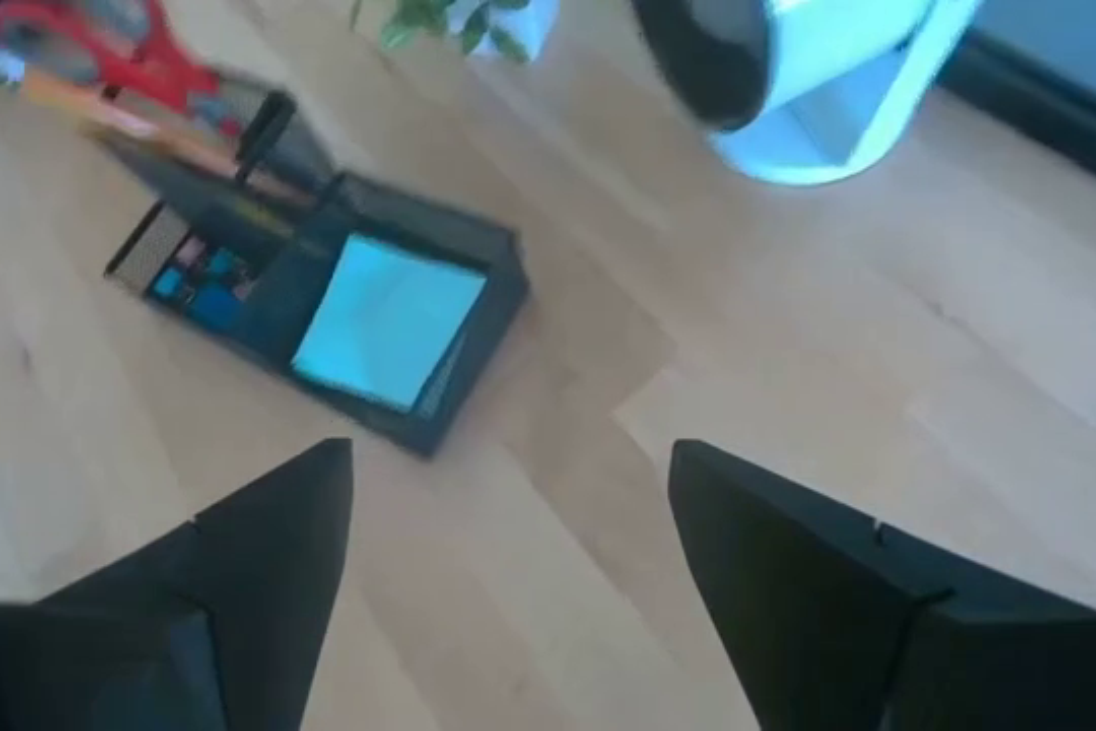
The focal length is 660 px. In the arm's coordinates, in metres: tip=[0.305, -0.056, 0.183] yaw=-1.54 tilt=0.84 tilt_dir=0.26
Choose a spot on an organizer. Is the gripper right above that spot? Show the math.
Organizer: at (321, 305)
Spot straight below the gripper: (598, 599)
Error right in the image ~ -0.129 m
Error up in the image ~ 0.147 m
Image right, in the arm's axes = (cos(yaw), sin(yaw)) = (cos(-1.54), sin(-1.54)) = (0.031, -1.000)
Image up, in the arm's axes = (-sin(yaw), cos(yaw)) = (1.000, 0.031)
Move = error right * image right + error up * image up = -0.129 * (0.031, -1.000) + 0.147 * (1.000, 0.031) = (0.143, 0.134) m
Goal = tip + move = (0.305, -0.056) + (0.143, 0.134) = (0.448, 0.078) m
Length of the move = sqrt(0.143**2 + 0.134**2) = 0.196 m
Lined up (within 0.02 m)? 0.196 >= 0.02, so no
